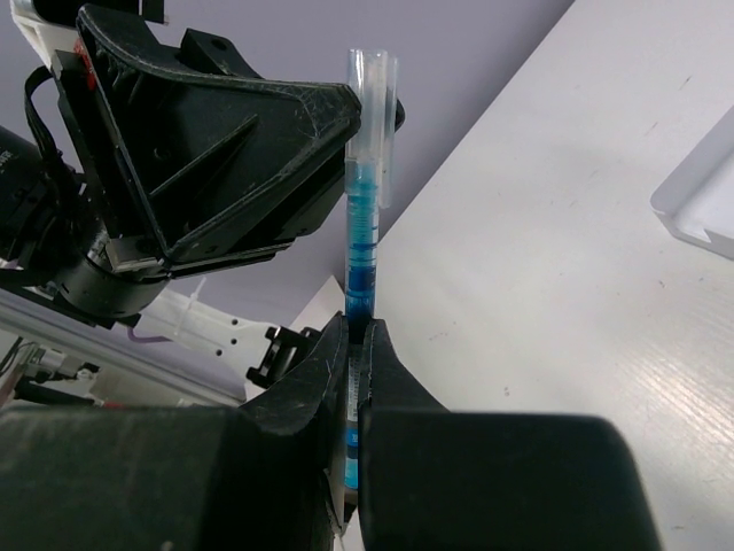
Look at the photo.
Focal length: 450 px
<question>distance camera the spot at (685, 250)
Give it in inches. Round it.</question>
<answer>14</answer>
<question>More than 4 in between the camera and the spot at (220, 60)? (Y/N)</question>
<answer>Y.</answer>
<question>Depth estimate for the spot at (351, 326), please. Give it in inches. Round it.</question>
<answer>6</answer>
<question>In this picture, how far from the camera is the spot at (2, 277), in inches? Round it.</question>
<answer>9</answer>
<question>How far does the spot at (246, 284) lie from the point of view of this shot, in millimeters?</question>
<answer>768</answer>
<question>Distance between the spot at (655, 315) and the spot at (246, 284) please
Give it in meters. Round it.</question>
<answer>0.61</answer>
